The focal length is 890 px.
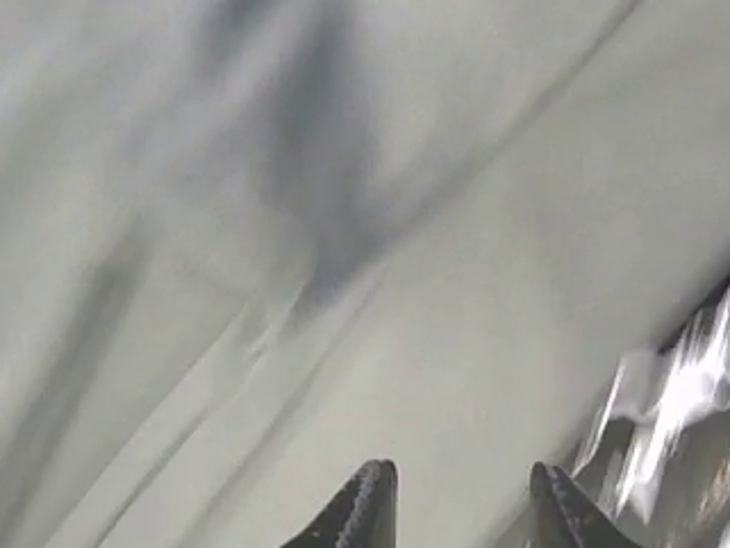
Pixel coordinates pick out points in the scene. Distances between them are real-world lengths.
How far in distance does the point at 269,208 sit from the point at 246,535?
3.73 inches

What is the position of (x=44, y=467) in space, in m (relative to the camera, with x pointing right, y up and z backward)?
(-0.093, -0.057, -0.266)

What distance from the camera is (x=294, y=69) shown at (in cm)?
23.8

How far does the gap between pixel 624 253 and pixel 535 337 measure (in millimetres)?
32

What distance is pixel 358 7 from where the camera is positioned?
23.3 centimetres

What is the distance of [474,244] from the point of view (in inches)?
9.32

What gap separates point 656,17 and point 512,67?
3.7 cm

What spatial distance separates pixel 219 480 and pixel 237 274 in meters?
0.060

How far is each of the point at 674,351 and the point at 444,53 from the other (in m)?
0.098

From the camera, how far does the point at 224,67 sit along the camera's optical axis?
0.791 ft

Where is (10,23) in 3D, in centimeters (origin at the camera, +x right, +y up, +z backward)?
(-9.0, 6.4, -24.8)

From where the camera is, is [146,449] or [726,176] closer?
[726,176]

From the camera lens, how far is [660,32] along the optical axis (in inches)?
8.73

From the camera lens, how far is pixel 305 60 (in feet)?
0.778

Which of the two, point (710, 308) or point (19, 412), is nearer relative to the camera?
point (710, 308)

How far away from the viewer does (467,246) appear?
9.33 inches

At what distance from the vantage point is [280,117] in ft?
0.788

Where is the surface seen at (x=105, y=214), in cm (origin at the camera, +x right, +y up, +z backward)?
(-6.9, 1.5, -25.2)

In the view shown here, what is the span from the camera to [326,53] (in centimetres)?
23.6

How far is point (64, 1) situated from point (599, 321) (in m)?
0.161
